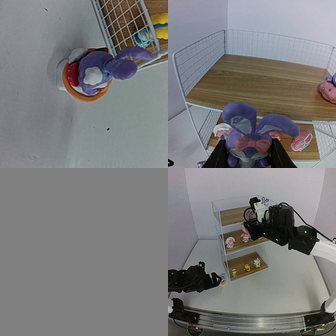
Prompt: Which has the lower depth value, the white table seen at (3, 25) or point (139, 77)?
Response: The white table seen at (3, 25).

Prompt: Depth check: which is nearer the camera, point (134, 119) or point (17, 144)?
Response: Point (17, 144).

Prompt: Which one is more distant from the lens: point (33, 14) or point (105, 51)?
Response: Point (33, 14).

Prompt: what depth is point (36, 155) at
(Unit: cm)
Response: About 22 cm.

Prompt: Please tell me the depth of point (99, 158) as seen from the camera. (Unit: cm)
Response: About 24 cm.

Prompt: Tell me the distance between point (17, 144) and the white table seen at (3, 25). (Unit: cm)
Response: About 13 cm.

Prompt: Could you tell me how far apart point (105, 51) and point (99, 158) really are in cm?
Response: About 12 cm.

